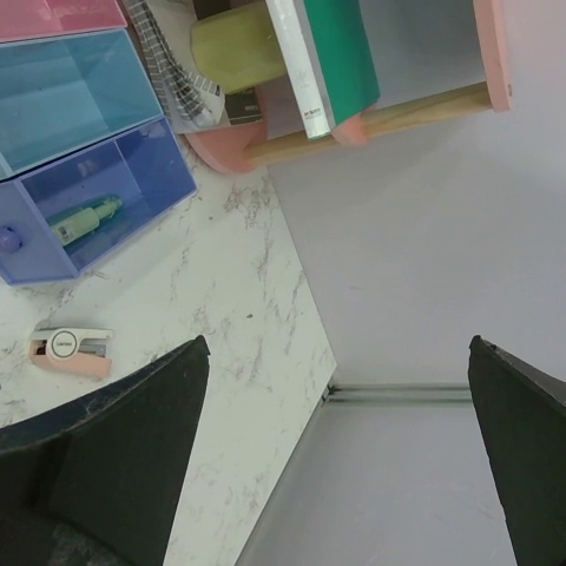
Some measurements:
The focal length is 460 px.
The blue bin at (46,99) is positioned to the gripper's left.
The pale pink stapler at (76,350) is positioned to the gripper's left.
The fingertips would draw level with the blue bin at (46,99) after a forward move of 29.3 centimetres.
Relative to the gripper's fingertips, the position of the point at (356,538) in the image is lower.
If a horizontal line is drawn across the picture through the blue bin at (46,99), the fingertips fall below it.
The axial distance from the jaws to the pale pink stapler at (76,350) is 11.9 centimetres.
